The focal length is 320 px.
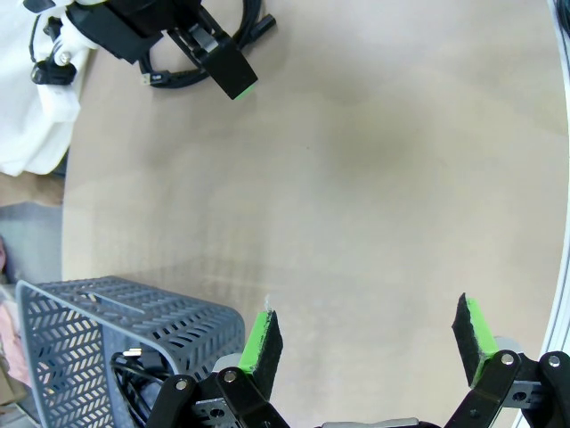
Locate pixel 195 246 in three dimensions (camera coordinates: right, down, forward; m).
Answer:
(-0.092, 0.028, 0.320)

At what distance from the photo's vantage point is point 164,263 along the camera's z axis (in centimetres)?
33.2

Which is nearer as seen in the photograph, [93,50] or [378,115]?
[378,115]

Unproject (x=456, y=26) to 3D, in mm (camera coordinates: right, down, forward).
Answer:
(165, -187, 242)

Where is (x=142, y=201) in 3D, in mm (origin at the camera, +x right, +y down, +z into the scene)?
(-162, -20, 340)

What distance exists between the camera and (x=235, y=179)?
0.306m

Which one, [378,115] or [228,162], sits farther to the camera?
[228,162]

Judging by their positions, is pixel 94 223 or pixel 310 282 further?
pixel 94 223

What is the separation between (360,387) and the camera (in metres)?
0.275

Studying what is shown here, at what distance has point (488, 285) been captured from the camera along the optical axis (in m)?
0.243

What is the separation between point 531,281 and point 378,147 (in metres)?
0.189

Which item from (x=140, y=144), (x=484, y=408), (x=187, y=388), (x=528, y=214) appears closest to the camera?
(x=484, y=408)

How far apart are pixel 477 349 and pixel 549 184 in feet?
0.758

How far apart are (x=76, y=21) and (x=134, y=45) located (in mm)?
48

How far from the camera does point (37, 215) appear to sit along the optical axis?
171.6cm

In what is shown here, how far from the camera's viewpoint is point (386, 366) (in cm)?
26.8

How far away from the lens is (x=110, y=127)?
0.355 metres

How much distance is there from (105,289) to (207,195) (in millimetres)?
144

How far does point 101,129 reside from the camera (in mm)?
360

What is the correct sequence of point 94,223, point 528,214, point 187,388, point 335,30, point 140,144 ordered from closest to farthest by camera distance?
1. point 187,388
2. point 528,214
3. point 335,30
4. point 140,144
5. point 94,223

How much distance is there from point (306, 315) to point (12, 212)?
262.0 cm

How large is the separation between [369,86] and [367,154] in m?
0.064

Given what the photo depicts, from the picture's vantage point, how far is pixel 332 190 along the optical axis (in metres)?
0.280
